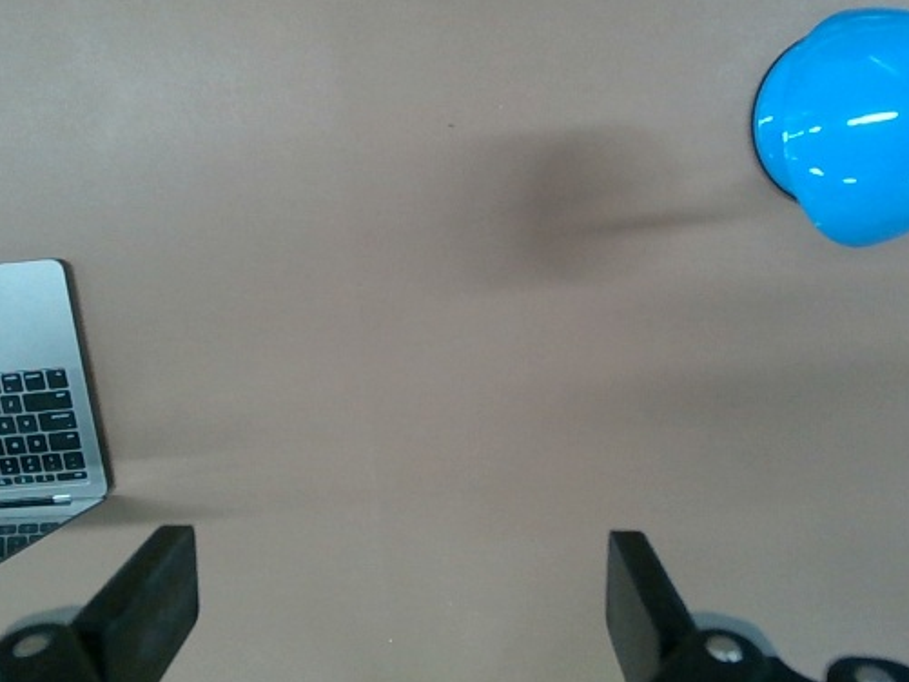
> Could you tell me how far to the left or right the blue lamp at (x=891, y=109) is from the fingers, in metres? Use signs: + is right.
0.215
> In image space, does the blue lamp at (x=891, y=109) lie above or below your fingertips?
above
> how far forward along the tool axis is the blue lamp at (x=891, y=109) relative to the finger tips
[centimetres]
17.2
